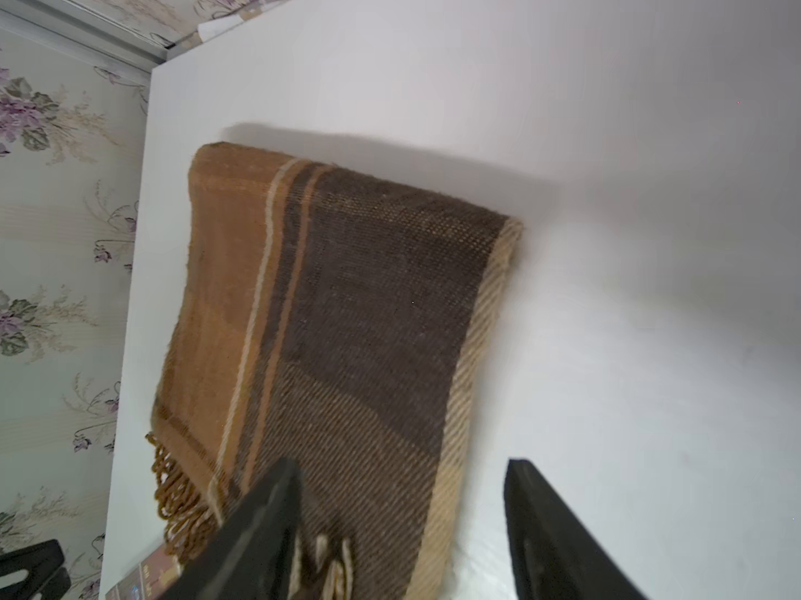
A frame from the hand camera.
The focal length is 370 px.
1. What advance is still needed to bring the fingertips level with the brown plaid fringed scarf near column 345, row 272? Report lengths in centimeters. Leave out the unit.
9.8
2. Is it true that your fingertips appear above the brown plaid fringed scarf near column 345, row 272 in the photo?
No.
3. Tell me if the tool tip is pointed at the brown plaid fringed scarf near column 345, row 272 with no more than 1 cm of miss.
No.
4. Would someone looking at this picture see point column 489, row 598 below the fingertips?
Yes.
